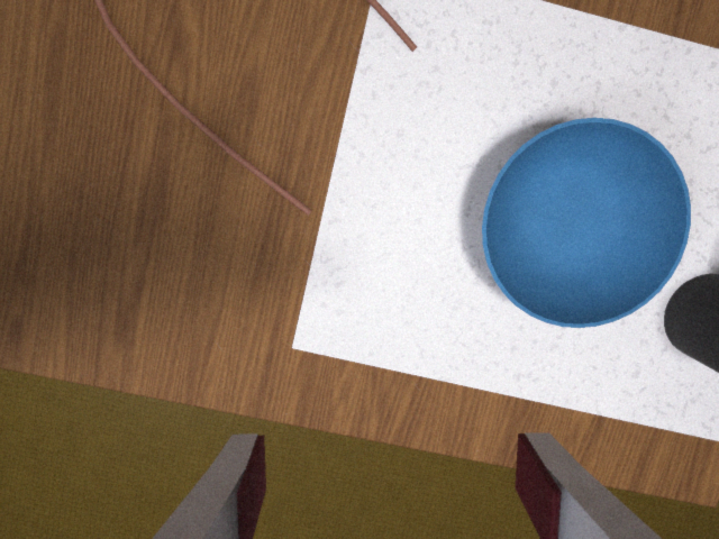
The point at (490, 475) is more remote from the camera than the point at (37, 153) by 103.5 cm.
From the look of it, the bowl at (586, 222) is 41.8 cm from the camera.
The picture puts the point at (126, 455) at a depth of 139.5 cm.
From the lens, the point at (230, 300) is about 42.6 cm away.
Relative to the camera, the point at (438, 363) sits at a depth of 44.0 cm.
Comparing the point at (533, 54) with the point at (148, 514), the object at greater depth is the point at (148, 514).
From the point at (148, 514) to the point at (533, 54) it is 147.1 cm.
